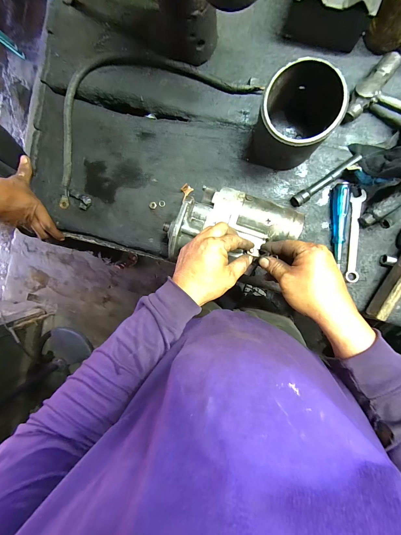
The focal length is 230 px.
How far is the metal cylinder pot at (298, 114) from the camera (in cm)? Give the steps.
Edges: (318, 58), (280, 171)
True size across the view ≈ 19.1 cm
Apparent size = sqrt((318 - 280)^2 + (171 - 58)^2) = 119 px
Depth = focal length * true size / apparent size = 230 * 19.1 / 119 = 36.9 cm
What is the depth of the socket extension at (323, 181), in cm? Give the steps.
Edges: (291, 205), (361, 155)
True size across the view ≈ 15.6 cm
Apparent size = sqrt((361 - 291)^2 + (205 - 155)^2) = 86 px
Depth = focal length * true size / apparent size = 230 * 15.6 / 86 = 41.7 cm
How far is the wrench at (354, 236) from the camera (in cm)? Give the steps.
Edges: (360, 190), (352, 283)
True size across the view ≈ 17.3 cm
Apparent size = sqrt((360 - 352)^2 + (283 - 190)^2) = 93 px
Depth = focal length * true size / apparent size = 230 * 17.3 / 93 = 42.8 cm
